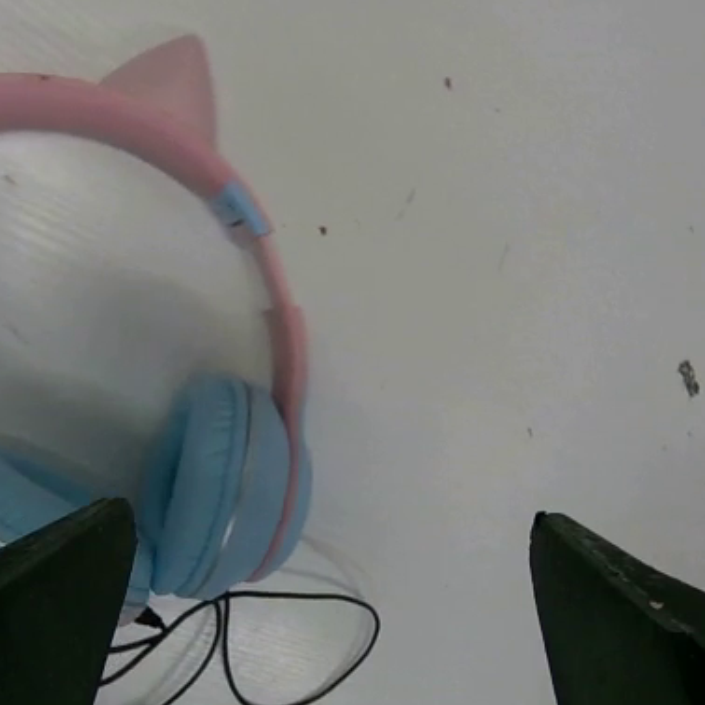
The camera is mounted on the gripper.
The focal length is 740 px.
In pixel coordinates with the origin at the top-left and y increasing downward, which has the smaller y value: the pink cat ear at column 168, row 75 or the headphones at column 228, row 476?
the pink cat ear

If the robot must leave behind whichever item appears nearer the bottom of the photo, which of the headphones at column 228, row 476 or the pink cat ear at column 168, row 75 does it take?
the pink cat ear

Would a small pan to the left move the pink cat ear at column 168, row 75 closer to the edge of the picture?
no

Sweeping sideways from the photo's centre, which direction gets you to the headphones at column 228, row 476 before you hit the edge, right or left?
left

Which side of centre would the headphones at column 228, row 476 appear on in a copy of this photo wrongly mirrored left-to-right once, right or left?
right

